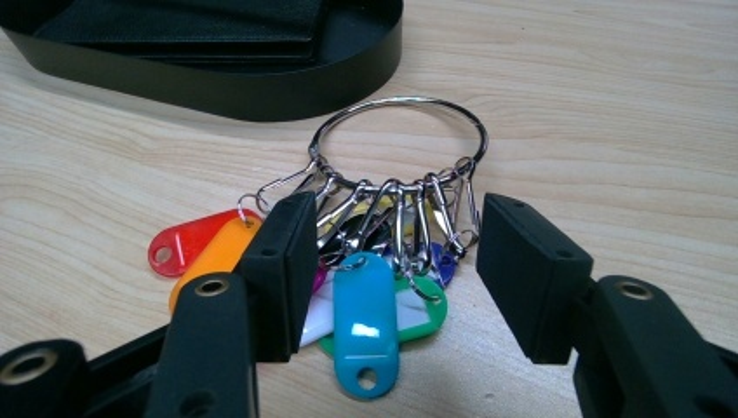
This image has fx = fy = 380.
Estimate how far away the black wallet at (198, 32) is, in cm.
25.6
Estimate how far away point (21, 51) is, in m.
0.248
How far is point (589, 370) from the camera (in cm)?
6.6
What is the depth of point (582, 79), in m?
0.230
